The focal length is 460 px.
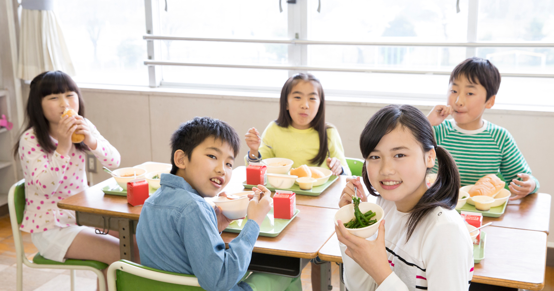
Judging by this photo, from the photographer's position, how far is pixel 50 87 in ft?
7.17

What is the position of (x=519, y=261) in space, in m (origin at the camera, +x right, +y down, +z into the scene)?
(0.72, 0.34, 1.36)

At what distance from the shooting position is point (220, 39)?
3.35 metres

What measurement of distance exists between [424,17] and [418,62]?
0.29m

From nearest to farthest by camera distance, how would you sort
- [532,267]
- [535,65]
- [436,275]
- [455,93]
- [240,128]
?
1. [436,275]
2. [532,267]
3. [455,93]
4. [535,65]
5. [240,128]

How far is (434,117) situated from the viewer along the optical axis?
2.21 m

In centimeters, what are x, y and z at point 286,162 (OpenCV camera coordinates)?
(5, 8, 227)

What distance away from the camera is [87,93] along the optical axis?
12.1 feet

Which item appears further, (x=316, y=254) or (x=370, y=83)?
(x=370, y=83)

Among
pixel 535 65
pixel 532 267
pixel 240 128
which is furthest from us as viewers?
pixel 240 128

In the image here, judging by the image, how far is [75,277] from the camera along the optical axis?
2314mm

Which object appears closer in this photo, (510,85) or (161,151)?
(510,85)

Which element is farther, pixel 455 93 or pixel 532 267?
pixel 455 93

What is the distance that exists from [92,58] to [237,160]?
1.62 m

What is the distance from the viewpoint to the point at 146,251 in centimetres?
138

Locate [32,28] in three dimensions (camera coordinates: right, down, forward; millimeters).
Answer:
(-1823, -869, 3410)

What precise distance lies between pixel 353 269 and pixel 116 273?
2.26 feet

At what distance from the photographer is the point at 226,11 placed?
3467 mm

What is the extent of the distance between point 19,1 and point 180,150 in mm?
3009

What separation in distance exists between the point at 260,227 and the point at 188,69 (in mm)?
2422

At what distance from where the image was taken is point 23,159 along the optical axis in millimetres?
2127

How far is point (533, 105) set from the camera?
2.91 metres

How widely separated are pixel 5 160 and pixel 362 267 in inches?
143
